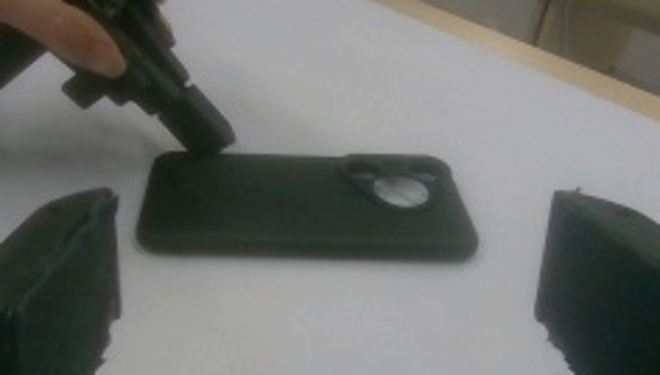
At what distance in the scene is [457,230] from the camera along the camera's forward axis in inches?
11.93

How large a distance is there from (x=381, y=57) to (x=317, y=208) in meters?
0.224

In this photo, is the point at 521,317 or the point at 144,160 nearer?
the point at 521,317

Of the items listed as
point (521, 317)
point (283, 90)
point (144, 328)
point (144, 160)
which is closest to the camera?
point (144, 328)

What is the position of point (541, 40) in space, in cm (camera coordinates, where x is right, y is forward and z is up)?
(60.5, 181.3, 42.4)

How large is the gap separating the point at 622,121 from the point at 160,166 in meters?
0.321

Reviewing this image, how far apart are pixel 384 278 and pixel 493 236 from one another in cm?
7.0

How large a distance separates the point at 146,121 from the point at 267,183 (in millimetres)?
104

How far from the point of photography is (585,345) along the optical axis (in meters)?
0.093

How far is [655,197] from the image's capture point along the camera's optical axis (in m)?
0.368

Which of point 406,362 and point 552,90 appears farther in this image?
point 552,90

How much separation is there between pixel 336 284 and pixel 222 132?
111 millimetres

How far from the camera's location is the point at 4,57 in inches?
11.86

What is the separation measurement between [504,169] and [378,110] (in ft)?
0.308

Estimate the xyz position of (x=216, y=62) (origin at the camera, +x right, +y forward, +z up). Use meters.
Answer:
(-0.086, 0.453, 0.094)

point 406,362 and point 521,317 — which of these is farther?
point 521,317

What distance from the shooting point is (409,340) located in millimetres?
255

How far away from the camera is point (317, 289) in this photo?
27.2cm

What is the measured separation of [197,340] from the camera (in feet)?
0.788

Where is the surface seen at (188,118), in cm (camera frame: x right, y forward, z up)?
(-7.6, 32.2, 3.7)

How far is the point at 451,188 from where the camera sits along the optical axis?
333 mm

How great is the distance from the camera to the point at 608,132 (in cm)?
42.7

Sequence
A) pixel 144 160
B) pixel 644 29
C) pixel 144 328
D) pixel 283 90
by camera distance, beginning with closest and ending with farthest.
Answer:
pixel 144 328, pixel 144 160, pixel 283 90, pixel 644 29
